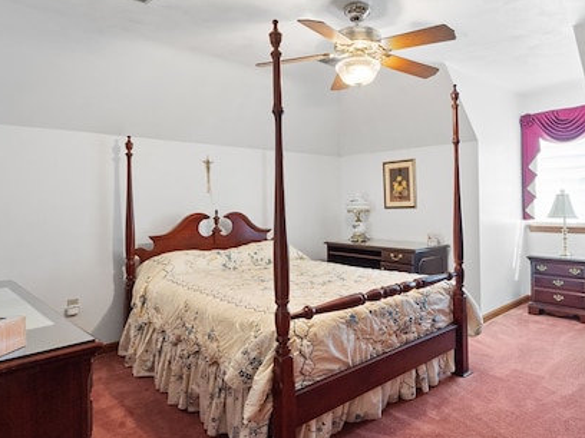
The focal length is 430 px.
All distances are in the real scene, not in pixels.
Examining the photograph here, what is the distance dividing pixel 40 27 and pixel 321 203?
3.57 m

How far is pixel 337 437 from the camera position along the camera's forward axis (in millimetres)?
2563

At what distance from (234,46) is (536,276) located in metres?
4.00

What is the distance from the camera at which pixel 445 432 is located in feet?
8.18

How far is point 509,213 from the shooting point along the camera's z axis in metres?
4.88

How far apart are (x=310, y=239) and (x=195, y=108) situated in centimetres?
226

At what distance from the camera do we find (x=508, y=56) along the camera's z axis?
3.60 meters

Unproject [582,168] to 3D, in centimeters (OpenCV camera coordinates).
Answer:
(332, -58, 455)

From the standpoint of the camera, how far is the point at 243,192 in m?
5.00

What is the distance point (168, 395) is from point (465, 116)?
3.64m

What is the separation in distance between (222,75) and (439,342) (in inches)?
117

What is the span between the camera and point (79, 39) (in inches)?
129

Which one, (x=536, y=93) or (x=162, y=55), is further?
(x=536, y=93)

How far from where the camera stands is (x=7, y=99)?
3.53 metres

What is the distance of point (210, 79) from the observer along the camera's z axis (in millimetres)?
4047

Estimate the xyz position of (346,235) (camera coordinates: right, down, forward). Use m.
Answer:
(0.75, 0.22, 5.88)

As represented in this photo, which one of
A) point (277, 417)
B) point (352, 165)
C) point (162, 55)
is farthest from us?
point (352, 165)

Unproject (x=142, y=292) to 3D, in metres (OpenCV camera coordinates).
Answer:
(-1.22, 0.60, 3.83)

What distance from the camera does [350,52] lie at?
99.3 inches

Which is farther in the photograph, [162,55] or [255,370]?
[162,55]

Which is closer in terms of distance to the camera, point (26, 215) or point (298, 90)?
point (26, 215)

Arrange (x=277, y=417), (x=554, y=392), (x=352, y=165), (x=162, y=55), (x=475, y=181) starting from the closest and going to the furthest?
1. (x=277, y=417)
2. (x=554, y=392)
3. (x=162, y=55)
4. (x=475, y=181)
5. (x=352, y=165)

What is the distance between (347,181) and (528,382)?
3466mm
